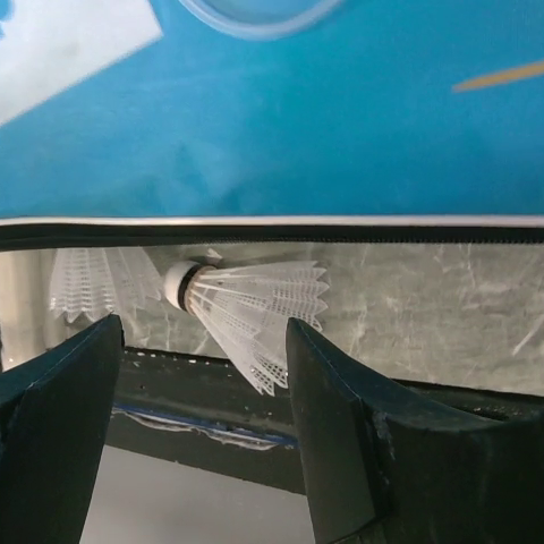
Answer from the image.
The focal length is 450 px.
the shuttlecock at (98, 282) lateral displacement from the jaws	5 centimetres left
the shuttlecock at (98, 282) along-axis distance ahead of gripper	5 centimetres
